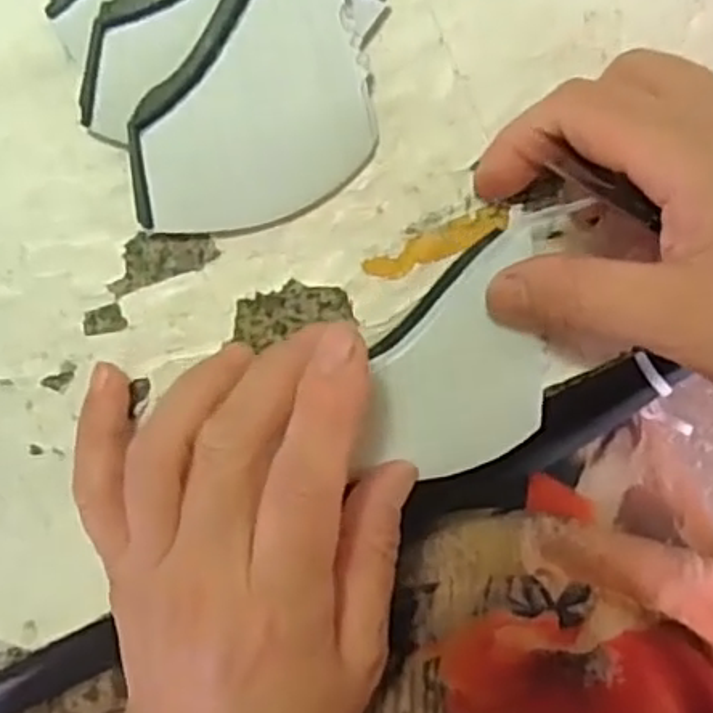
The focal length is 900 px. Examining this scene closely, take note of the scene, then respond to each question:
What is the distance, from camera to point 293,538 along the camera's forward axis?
0.242 meters

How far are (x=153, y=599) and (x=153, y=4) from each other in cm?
17.6

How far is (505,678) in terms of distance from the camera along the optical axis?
0.351 metres

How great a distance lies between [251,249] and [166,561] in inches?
3.92

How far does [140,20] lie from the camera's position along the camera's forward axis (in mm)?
264

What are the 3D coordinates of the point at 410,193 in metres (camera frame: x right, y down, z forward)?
(0.017, -0.054, 0.291)

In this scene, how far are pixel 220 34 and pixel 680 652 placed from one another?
0.307m

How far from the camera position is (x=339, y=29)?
264 millimetres

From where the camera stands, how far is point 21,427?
293 millimetres

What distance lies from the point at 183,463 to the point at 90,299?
0.067 metres

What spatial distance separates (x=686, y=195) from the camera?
0.752 feet

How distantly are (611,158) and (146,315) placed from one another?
5.95 inches

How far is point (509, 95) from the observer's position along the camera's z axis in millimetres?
288

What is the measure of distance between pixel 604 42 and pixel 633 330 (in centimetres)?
10.5

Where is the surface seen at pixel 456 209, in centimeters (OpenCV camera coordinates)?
(3.2, -4.9, 29.2)

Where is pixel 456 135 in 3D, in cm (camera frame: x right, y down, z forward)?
(3.2, -7.3, 28.9)

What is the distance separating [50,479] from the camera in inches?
11.65

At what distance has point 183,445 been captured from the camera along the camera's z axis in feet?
0.858
